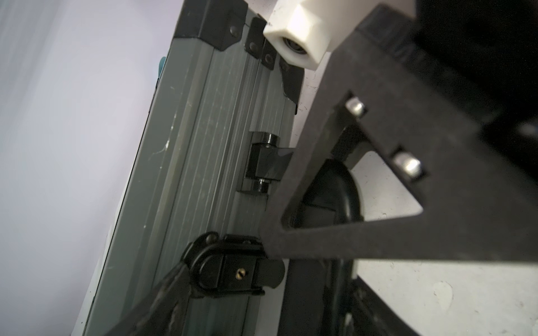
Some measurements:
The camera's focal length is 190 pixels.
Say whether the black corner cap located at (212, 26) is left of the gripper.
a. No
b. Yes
b
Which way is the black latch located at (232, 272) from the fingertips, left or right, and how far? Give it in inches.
0.7 inches to the left
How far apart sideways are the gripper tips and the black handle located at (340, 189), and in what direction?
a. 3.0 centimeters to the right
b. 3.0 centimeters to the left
a
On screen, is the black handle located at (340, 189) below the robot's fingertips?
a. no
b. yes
a
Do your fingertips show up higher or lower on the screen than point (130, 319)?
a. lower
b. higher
b
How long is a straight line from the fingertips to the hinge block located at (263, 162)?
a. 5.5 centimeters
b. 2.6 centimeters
a
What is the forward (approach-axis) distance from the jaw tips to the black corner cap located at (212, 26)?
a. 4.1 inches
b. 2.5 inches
b
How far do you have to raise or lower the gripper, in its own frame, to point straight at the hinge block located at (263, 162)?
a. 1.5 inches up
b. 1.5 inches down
a
